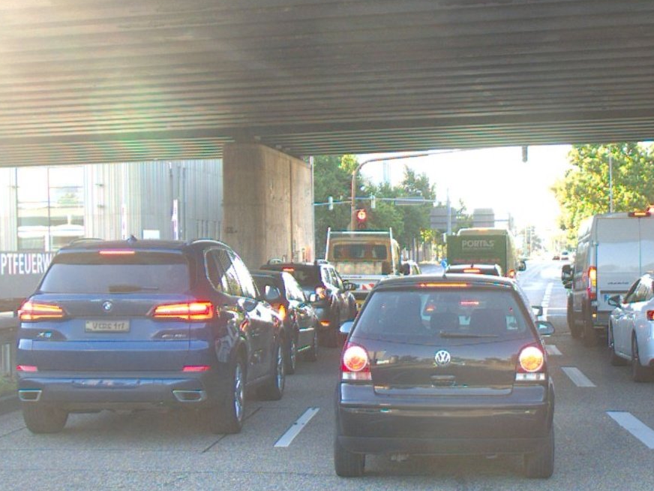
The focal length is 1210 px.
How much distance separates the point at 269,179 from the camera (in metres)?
35.7

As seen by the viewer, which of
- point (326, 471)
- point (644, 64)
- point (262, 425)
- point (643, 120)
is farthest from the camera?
point (643, 120)

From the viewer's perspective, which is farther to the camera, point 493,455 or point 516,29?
point 516,29

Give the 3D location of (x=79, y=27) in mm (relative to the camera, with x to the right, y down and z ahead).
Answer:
(-3755, -3155, 18796)

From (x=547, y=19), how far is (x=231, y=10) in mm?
4903

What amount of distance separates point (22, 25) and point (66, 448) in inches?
387

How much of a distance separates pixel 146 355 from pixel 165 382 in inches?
10.9

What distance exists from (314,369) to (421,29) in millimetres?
5447

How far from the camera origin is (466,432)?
8293 mm

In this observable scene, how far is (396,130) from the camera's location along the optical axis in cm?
3503

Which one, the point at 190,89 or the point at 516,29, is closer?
the point at 516,29

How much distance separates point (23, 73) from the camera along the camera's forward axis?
23146 millimetres

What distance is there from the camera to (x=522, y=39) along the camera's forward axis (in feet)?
65.8

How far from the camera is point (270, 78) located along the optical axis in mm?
24508

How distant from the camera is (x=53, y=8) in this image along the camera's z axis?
17407 millimetres

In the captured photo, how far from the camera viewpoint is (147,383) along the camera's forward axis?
10.4 metres

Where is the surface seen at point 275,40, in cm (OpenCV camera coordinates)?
(-84, -320, 2006)

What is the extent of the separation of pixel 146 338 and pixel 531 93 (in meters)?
18.2

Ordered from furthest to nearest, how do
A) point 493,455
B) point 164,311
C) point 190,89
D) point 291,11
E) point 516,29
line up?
point 190,89 > point 516,29 > point 291,11 > point 164,311 > point 493,455

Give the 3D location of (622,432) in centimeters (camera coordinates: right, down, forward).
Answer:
(275, 167, 1114)

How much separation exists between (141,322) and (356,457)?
9.01 ft

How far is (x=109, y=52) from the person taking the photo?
21.0 meters

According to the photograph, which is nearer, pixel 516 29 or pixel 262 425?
pixel 262 425
